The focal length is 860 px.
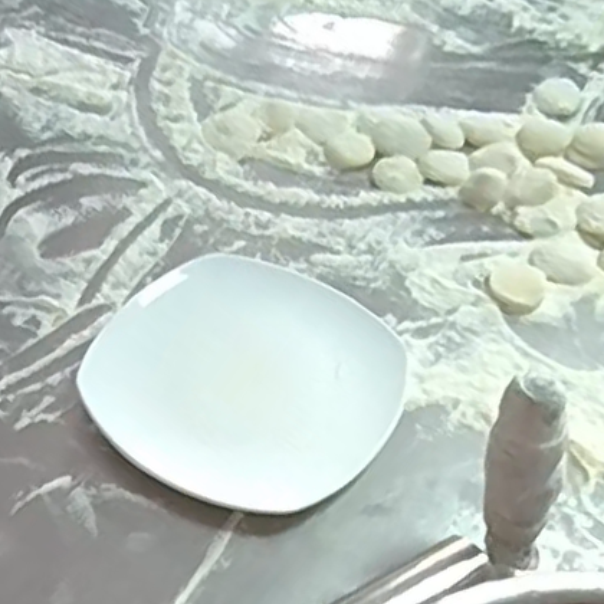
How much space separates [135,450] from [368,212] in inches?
10.77

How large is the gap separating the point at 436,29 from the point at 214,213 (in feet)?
1.083

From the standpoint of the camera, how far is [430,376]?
54.9 cm

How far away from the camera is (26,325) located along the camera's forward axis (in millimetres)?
543

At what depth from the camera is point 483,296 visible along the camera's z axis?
60.2cm

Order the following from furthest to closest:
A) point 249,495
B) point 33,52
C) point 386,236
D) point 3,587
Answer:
point 33,52 > point 386,236 > point 249,495 > point 3,587

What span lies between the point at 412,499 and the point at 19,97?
1.553 feet

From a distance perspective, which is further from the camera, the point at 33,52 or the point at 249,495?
the point at 33,52

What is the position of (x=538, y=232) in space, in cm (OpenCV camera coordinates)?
(16.3, -4.6, 64.9)

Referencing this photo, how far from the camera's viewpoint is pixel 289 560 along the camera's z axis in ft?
1.473

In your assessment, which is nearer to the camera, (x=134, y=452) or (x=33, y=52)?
(x=134, y=452)

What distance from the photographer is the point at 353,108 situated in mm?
737

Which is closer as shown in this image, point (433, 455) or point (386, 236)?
point (433, 455)

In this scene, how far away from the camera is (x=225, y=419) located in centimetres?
49.8

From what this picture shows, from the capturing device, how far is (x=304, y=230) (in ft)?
2.087

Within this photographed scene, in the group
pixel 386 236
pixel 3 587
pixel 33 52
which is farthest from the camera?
pixel 33 52

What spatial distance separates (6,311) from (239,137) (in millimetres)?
247

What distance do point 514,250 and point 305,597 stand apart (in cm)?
30.8

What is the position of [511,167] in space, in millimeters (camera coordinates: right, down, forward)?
(151, -97, 683)

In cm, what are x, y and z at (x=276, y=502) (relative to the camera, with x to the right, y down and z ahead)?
(-1.4, 11.1, 46.9)

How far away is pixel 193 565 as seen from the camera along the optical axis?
43.9 cm

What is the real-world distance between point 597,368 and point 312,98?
0.328 metres

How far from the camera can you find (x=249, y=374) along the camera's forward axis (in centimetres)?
52.1
